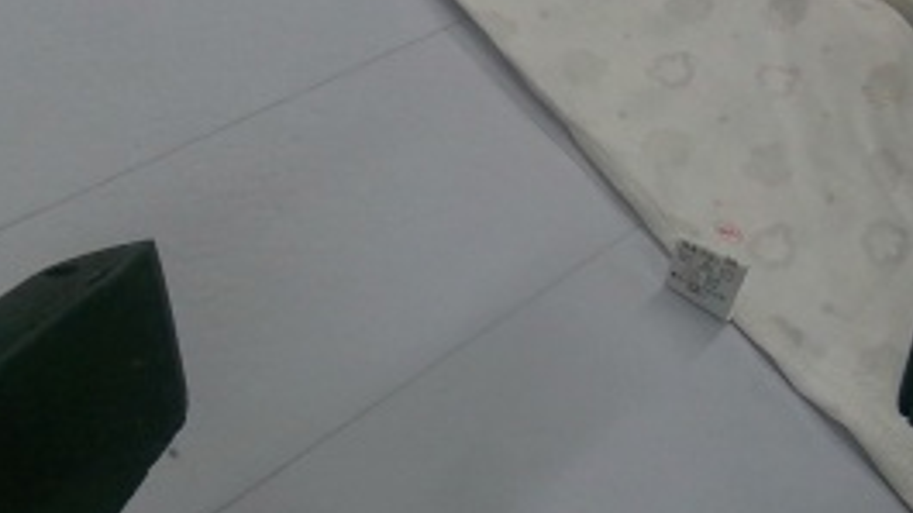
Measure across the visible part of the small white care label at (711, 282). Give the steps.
Real span ≈ 1.8 cm
Opposite edges: (672, 267), (736, 292)
Span in pixels = √((736 − 672)² + (292 − 267)²) = 69 px
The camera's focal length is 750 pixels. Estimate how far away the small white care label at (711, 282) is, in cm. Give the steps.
Distance from the camera = focal length × real span / span in pixels = 750 × 1.8 / 69 = 19.6 cm
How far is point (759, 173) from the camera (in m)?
0.230
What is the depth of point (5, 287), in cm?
17.8
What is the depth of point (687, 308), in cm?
20.8
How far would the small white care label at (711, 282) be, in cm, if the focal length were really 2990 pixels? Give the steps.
Distance from the camera = focal length × real span / span in pixels = 2990 × 1.8 / 69 = 78.0 cm
